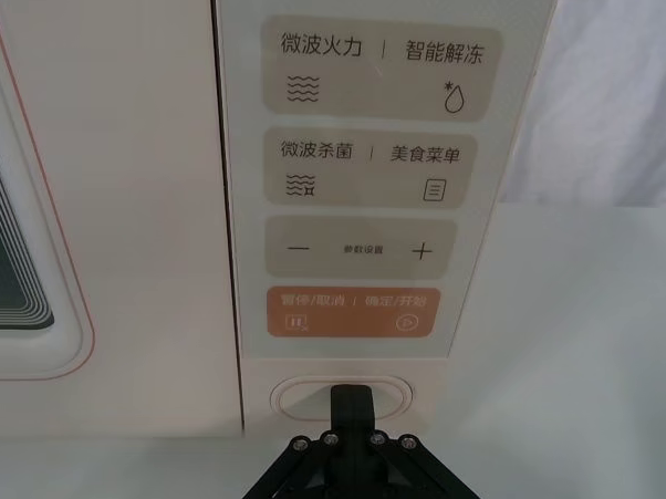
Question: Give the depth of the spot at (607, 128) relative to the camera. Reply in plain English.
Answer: The range from the camera to the spot at (607, 128) is 19.6 in.

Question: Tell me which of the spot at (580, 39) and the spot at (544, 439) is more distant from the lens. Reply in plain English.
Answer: Out of the spot at (580, 39) and the spot at (544, 439), the one further from the camera is the spot at (580, 39).

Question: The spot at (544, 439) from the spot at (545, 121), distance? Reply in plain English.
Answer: From the spot at (544, 439) to the spot at (545, 121) it is 14.6 in.

